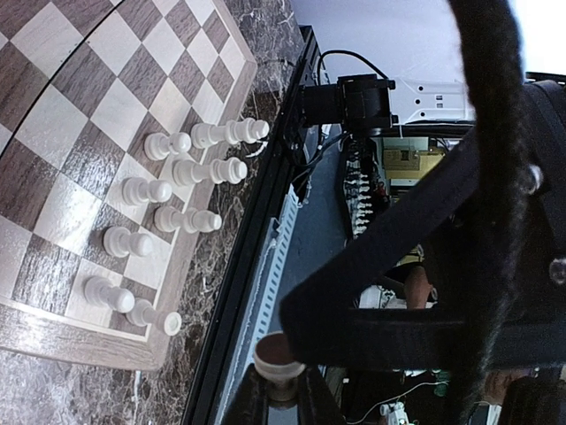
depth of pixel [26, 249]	99 millimeters
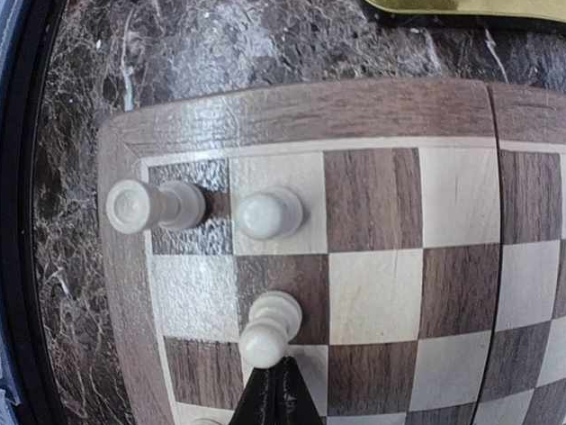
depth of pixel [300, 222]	90 millimeters
